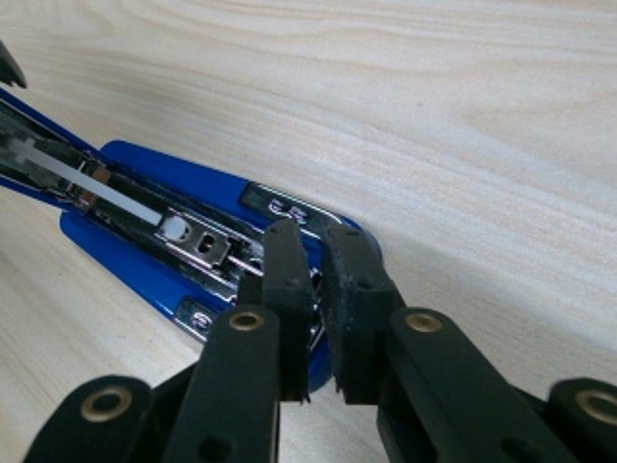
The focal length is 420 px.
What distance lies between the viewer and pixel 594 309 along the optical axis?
0.373 feet

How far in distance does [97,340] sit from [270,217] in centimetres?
9.1

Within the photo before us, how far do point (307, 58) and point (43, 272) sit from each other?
151mm

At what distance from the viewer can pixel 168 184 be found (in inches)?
6.21

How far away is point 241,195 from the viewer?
0.14 m

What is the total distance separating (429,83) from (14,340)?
19.9cm

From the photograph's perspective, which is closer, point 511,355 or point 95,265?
point 511,355

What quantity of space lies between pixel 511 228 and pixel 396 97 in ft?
0.20

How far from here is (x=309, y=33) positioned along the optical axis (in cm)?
18.1

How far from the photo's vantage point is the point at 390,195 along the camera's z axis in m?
0.14

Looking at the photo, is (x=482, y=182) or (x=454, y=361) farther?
(x=482, y=182)

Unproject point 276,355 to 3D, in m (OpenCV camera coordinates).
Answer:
(-0.005, 0.019, 0.062)

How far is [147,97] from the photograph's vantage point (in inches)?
7.93

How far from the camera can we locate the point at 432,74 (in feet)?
0.51

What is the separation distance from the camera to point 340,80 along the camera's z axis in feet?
0.55

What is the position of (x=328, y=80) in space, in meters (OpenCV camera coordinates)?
(0.008, -0.061, 0.169)
